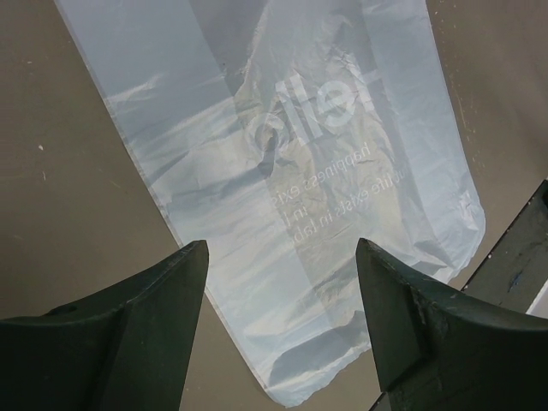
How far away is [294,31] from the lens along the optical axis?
0.912ft

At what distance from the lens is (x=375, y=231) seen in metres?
0.332

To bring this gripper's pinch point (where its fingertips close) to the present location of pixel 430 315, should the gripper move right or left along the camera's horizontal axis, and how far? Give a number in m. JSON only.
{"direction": "right", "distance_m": 0.034}

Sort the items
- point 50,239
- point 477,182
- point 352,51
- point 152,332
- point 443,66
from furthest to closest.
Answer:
1. point 477,182
2. point 443,66
3. point 352,51
4. point 50,239
5. point 152,332

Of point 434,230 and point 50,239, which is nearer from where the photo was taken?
point 50,239

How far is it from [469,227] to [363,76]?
22.4cm

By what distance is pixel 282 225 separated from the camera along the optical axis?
0.287m

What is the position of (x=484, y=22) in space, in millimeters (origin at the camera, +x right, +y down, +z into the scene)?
(236, -211, 380)

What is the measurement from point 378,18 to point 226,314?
30.2cm

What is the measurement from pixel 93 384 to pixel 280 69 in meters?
0.260

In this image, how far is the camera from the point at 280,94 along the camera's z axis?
10.92 inches

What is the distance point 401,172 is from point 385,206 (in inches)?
1.56

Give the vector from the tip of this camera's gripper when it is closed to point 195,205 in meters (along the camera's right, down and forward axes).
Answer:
(-0.064, -0.019, 0.105)

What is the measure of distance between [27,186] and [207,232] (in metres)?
0.120

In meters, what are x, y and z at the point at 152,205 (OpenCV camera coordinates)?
(-0.090, -0.001, 0.241)

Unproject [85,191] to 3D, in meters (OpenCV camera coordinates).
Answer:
(-0.129, -0.010, 0.222)

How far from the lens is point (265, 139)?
27.5 cm

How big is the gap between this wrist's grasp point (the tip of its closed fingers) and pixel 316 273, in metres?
0.165

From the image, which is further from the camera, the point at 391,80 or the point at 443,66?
the point at 443,66

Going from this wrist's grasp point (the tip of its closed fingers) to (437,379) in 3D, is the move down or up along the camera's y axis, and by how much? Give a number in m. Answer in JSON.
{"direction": "down", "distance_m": 0.019}

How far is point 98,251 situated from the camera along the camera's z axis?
228 mm

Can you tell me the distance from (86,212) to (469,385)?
9.13 inches

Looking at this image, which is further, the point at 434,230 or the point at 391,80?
the point at 434,230

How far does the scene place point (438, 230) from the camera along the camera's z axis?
1.222 ft

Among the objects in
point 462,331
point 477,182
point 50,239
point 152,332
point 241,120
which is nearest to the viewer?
point 462,331

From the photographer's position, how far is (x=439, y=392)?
0.073 metres

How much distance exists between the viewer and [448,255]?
0.383m
